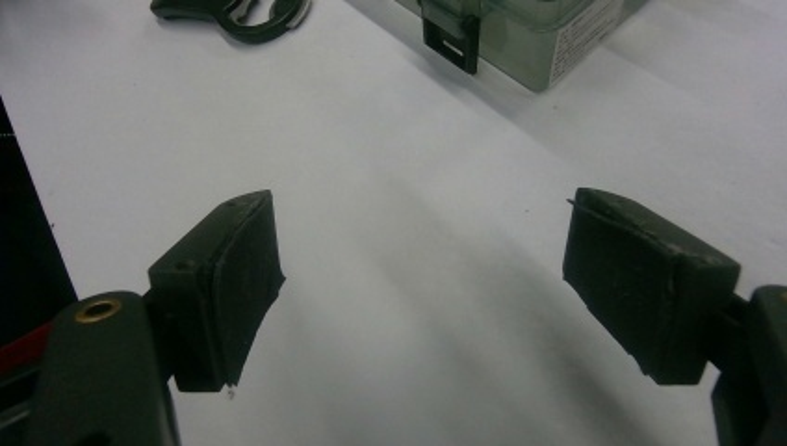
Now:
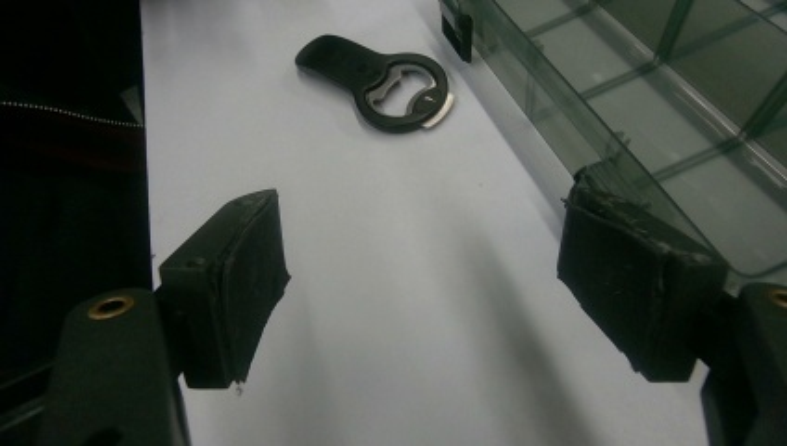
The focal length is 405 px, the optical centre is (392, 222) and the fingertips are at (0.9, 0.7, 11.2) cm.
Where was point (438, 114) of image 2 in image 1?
[300, 11]
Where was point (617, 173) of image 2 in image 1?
out of view
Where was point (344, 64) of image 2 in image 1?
out of view
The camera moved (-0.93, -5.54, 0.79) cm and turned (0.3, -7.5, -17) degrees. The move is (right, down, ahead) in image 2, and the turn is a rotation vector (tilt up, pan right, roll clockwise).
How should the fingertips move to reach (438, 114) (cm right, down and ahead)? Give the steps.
In image 1: (300, 11)
Lens distortion: small
Corrected for the turn = (300, 11) rotated by (-0.3, 7.5, 17) degrees = (418, 6)
Disparity in y = 6 - 114 = -108 px
Pixels from centre = 6 - 222 = -216 px
Depth = (focal length * move down - pixels from centre * move ahead) / disparity = (405 * (-5.54) - (-216) * 0.79) / (-108) = (-2243.7 - (-170.64)) / (-108) = -2073.06 / (-108) = 19.2 cm
Right of the camera = (x - centre x) * depth / focal length = (438 - 392) * 19.2 / 405 = 2.2 cm
Down from the camera = (y - centre y) * depth / focal length = (114 - 222) * 19.2 / 405 = -5.1 cm
Offset = (right, down, depth) - fingertips = (2.2, -5.1, 19.2) - (0.9, 0.7, 11.2) = (1.3, -5.8, 8.0) cm
Would the fingertips close on that exact spot? no
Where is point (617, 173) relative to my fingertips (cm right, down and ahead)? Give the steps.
In image 1: out of view, so can't triangulate
Estimated depth: about 12.2 cm
Right of the camera = (x - centre x) * depth / focal length = (617 - 392) * 12.2 / 405 = 6.8 cm
Down from the camera = (y - centre y) * depth / focal length = (173 - 222) * 12.2 / 405 = -1.5 cm
Offset = (right, down, depth) - fingertips = (6.8, -1.5, 12.2) - (0.9, 0.7, 11.2) = (5.9, -2.2, 1.0) cm
Would the fingertips close on that exact spot? no
